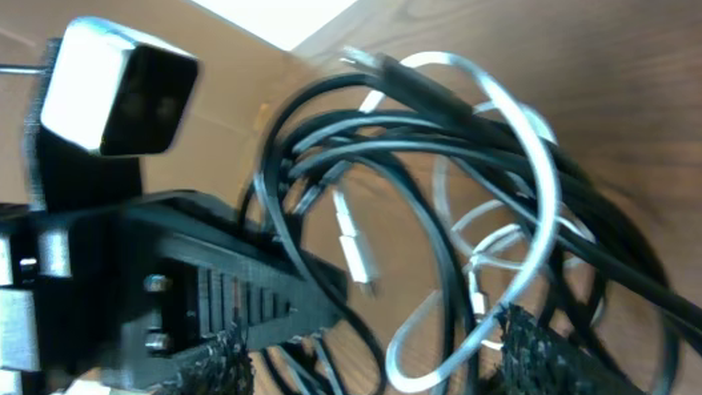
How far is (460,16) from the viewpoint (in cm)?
43.4

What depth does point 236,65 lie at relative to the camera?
97.1cm

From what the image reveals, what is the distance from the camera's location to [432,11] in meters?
0.487

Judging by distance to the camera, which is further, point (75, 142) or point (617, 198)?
point (617, 198)

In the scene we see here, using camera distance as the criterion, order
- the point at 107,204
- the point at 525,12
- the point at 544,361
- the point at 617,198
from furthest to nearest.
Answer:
the point at 525,12
the point at 617,198
the point at 107,204
the point at 544,361

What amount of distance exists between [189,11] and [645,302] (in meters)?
0.973

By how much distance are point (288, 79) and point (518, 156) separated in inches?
34.20

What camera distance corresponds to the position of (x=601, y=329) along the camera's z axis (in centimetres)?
21.6

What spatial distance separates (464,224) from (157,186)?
751 millimetres

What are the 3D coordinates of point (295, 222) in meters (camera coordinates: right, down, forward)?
(-0.019, 0.009, 0.146)

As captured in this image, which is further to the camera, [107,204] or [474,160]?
[107,204]

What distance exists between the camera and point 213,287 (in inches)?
5.90

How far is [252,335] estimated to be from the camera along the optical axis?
14.8cm

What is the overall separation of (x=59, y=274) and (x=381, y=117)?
0.356 ft

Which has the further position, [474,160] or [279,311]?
[279,311]

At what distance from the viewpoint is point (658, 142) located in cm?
22.5

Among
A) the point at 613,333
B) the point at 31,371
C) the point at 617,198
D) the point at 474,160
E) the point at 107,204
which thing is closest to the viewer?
the point at 474,160

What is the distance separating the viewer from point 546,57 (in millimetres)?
315

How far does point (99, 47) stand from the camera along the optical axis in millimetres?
139

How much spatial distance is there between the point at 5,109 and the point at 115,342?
0.844 m

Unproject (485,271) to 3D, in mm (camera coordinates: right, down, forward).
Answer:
(93, 51, 295)

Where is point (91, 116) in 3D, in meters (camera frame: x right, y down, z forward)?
(-0.085, -0.027, 0.143)

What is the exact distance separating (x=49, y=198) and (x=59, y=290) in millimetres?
35
